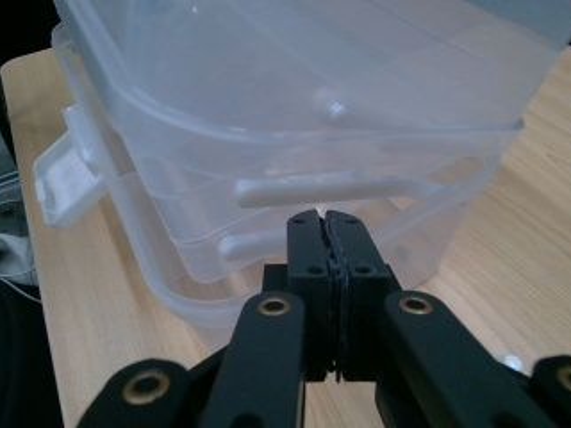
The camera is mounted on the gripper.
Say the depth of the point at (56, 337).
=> 0.253 meters
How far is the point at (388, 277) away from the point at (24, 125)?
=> 0.465 meters
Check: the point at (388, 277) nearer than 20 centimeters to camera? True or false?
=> true
